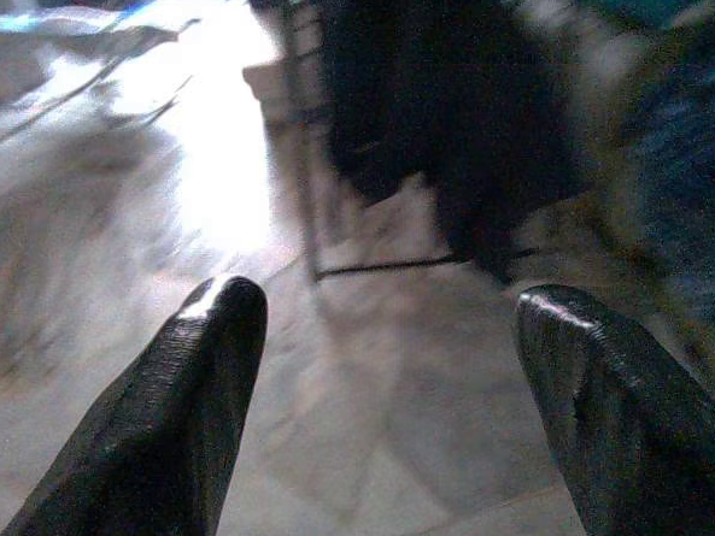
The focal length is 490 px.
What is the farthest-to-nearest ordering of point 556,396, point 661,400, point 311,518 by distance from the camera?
point 311,518 → point 556,396 → point 661,400

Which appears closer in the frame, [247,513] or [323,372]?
[247,513]

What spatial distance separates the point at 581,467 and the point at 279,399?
84.6 cm

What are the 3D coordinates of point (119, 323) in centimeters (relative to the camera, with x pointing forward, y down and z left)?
(100.5, 11.5, 48.9)

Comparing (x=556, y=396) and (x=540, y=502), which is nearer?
(x=556, y=396)

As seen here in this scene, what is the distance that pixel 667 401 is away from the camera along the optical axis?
60mm

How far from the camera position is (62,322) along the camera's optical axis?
1.01 meters

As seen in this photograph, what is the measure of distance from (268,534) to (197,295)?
756 mm

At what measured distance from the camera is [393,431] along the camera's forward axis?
0.83 m

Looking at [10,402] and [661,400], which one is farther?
[10,402]

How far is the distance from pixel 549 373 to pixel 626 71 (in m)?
1.09

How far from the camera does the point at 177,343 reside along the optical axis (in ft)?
0.23

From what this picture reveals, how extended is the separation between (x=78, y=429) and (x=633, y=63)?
1.15 metres

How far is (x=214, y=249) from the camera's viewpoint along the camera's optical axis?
46.45 inches

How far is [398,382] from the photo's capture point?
89.4cm

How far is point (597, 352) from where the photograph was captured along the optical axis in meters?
0.07

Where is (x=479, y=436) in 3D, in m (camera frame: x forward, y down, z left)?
(0.829, 0.289, -0.208)

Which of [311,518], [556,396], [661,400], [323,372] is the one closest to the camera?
[661,400]

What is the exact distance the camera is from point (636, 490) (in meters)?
0.06

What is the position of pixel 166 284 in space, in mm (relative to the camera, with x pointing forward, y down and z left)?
(1087, 38, 423)

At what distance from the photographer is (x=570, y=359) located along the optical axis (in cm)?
7.8

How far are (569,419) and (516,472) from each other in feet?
2.67

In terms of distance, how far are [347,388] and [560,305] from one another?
0.83 meters
